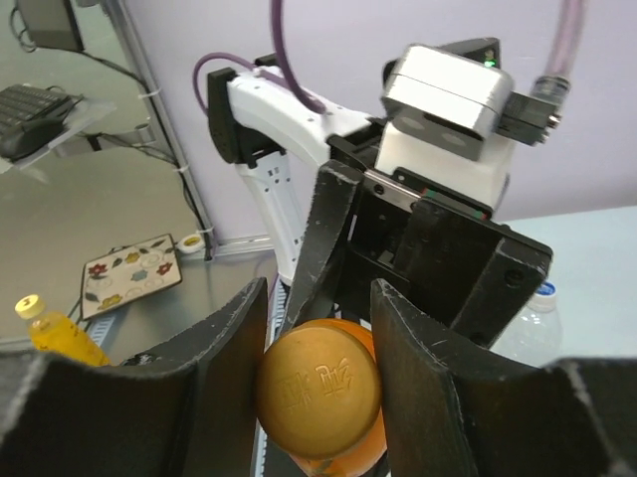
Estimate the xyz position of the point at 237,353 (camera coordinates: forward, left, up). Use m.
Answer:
(0.090, 0.020, -0.026)

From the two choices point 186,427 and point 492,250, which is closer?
point 186,427

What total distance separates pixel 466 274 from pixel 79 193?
56.34 inches

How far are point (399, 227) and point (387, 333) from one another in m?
0.10

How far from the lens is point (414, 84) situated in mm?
134

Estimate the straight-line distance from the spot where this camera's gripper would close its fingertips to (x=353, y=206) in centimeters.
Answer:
5.1

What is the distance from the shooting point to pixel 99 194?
1257 mm

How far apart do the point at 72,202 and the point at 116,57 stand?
75.2 cm

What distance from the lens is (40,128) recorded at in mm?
589

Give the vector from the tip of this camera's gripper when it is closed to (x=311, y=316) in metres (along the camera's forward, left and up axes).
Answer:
(0.046, 0.005, -0.021)

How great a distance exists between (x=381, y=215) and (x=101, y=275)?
87.3 cm

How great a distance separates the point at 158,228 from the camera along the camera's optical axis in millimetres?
1033

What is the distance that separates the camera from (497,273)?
0.499 feet

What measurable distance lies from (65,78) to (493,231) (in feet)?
2.69

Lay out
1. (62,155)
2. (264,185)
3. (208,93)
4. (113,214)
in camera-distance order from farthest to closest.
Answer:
(113,214)
(62,155)
(264,185)
(208,93)

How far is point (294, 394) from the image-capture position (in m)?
0.11

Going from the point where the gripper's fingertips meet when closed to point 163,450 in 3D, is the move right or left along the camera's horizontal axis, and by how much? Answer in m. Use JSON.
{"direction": "left", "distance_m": 0.022}

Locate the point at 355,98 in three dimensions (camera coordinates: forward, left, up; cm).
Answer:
(74.5, -6.3, 27.3)

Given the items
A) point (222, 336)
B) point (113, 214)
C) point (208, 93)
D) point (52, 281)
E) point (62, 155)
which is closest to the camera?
point (222, 336)

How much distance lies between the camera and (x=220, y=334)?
0.292 ft

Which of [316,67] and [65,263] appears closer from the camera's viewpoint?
[316,67]

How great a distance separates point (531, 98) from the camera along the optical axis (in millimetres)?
126

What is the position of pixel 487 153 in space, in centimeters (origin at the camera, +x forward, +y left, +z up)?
(15.7, -6.7, 3.5)

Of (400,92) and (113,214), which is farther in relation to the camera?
(113,214)

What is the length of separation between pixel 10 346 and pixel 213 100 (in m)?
0.69

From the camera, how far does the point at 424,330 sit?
0.09 m

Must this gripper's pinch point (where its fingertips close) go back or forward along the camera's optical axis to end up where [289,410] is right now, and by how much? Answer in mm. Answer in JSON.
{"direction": "back", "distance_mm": 41}
